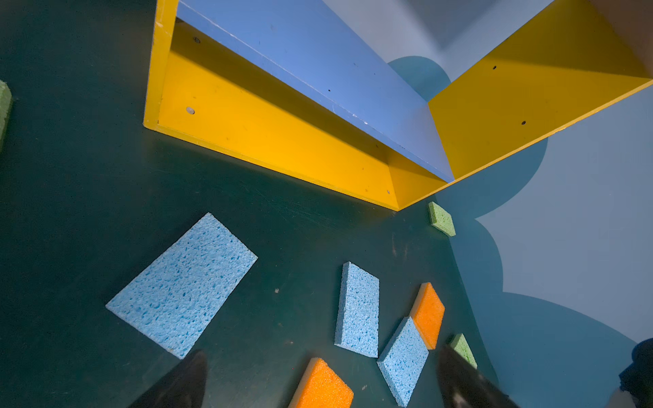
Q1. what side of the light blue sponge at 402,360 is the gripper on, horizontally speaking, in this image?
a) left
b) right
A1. a) left

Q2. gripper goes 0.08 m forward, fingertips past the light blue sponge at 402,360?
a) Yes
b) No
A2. b) No

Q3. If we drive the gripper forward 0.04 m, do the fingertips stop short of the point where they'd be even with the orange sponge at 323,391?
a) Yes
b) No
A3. a) Yes

